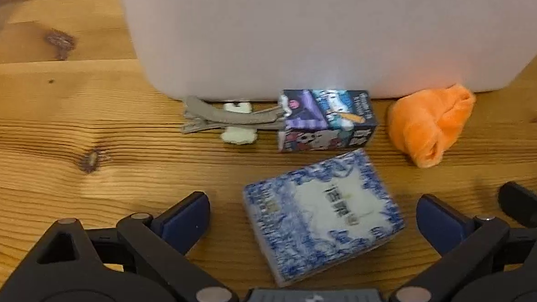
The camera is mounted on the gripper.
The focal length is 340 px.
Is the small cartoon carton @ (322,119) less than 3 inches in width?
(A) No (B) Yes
B

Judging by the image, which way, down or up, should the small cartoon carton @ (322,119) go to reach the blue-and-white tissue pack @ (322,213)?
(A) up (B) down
B

